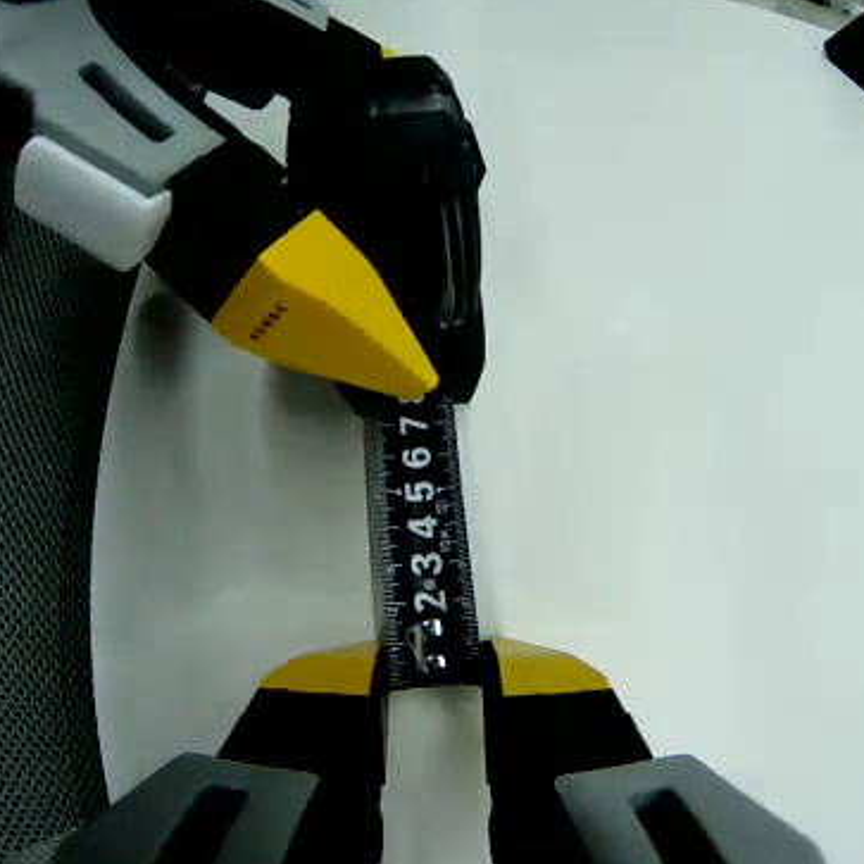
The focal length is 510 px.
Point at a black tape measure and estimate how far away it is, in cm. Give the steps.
Location: (420, 548)
Opposite edges: (376, 544), (466, 537)
Span in the image = sqrt((466 - 376)**2 + (544 - 537)**2) = 90 px
Real span ~ 2.3 cm
Depth = focal length * real span / span in the image = 510 * 2.3 / 90 = 13.0 cm
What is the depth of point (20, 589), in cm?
13.1
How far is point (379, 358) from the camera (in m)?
0.106
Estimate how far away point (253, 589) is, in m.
0.137
